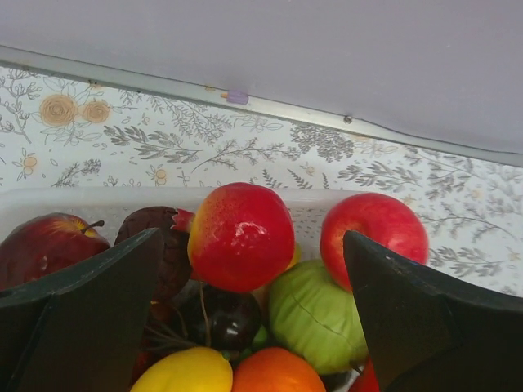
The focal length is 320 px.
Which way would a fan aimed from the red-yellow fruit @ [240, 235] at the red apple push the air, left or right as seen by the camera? Right.
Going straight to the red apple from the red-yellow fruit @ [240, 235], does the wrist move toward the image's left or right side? Right.
